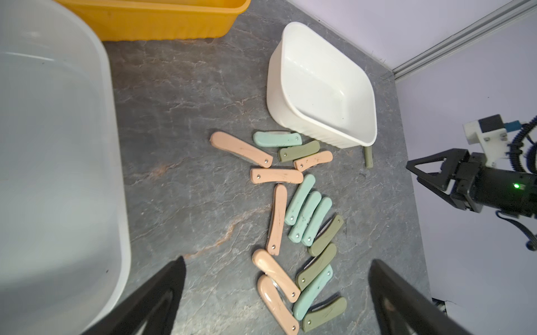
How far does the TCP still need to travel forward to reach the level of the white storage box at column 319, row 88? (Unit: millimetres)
roughly 376 mm
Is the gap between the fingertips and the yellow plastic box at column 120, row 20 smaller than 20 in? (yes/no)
yes
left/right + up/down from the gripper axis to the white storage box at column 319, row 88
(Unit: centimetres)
10.8 cm right; 4.1 cm up
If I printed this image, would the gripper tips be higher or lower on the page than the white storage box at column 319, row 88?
lower
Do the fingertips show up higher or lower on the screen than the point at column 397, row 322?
higher
